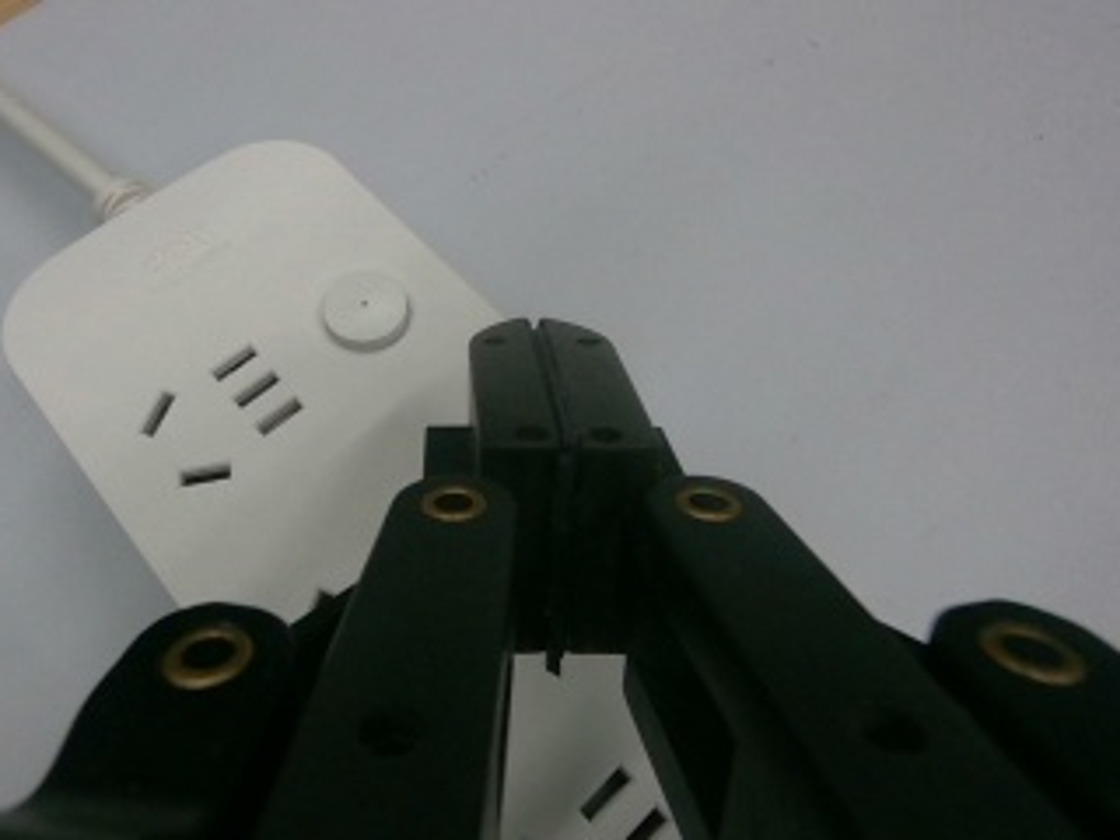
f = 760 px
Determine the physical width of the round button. 14 mm
